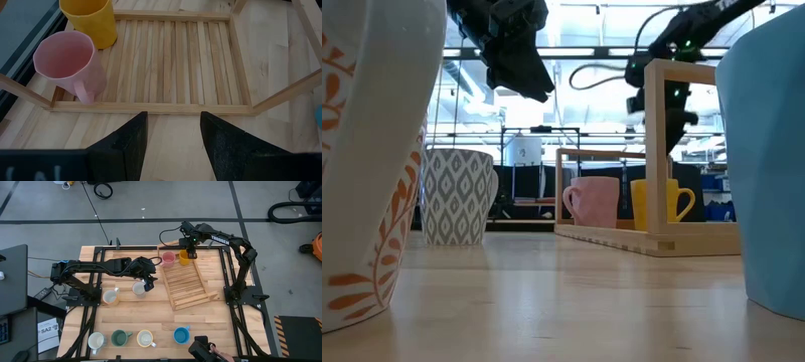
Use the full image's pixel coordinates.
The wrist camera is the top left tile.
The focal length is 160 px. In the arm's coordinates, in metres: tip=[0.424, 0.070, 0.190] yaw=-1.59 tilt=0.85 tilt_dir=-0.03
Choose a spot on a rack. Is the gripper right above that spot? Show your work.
Rack: at (171, 60)
Going straight down, the gripper lands at: (167, 157)
Error right in the picture ~ 0.012 m
Error up in the picture ~ 0.197 m
Picture right, in the arm's axes = (cos(yaw), sin(yaw)) = (cos(-1.59), sin(-1.59)) = (-0.019, -1.000)
Picture up, in the arm's axes = (-sin(yaw), cos(yaw)) = (1.000, -0.019)
Move = error right * picture right + error up * picture up = 0.012 * (-0.019, -1.000) + 0.197 * (1.000, -0.019) = (0.197, -0.016) m
Target = tip + move = (0.424, 0.070) + (0.197, -0.016) = (0.621, 0.054) m
Distance to move = sqrt(0.197**2 + (-0.016)**2) = 0.198 m
Lined up (within 0.02 m)? 0.198 >= 0.02, so no
